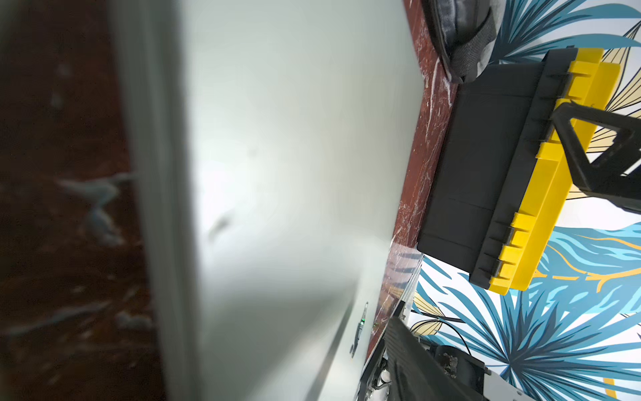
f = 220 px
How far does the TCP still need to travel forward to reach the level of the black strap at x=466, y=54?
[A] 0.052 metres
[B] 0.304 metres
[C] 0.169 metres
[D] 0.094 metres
[C] 0.169 metres

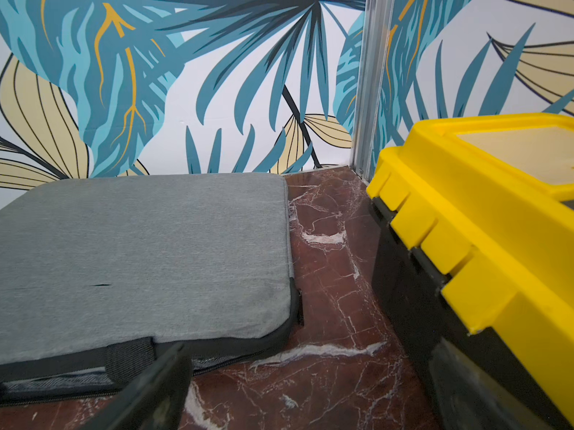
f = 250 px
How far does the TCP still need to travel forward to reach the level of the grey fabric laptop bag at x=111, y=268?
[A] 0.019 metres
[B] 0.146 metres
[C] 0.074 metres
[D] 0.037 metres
[B] 0.146 metres

